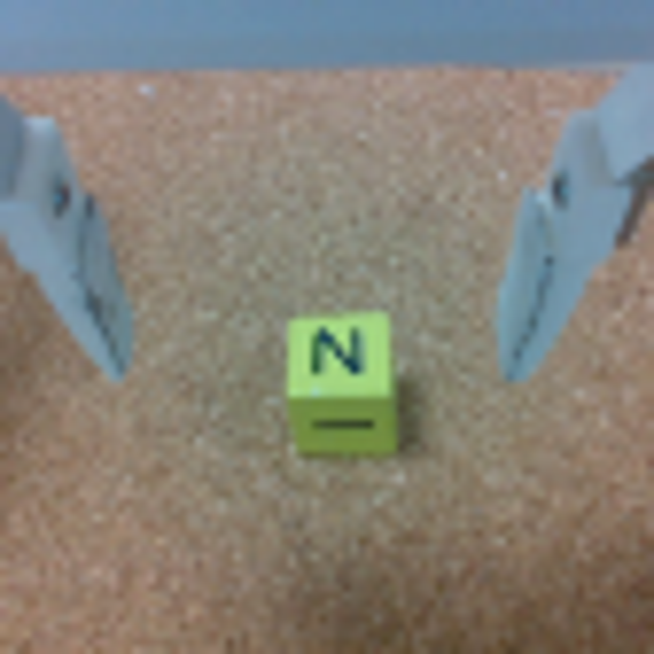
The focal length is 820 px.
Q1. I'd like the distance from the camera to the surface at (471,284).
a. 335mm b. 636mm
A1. a

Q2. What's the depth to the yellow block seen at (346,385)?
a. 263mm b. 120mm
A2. a

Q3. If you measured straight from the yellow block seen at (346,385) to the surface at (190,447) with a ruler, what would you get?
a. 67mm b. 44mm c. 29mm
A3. a

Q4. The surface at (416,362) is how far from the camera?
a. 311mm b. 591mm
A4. a

